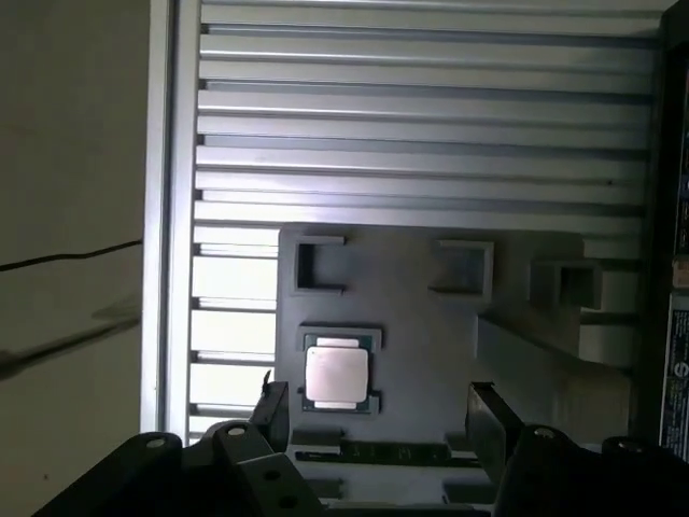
In camera coordinates, the surface at (551, 324) has a depth of twelve inches.
Checking the surface at (20, 65) against the surface at (306, 456), the one with less depth is the surface at (306, 456).
Between the surface at (132, 329) and the surface at (377, 265), the one closer to the camera is the surface at (377, 265).
Comparing how far the surface at (73, 321) and the surface at (416, 351) are from the camera, the farther is the surface at (73, 321).
A string stretched from the surface at (551, 324) to the surface at (306, 456) would measure eight inches.
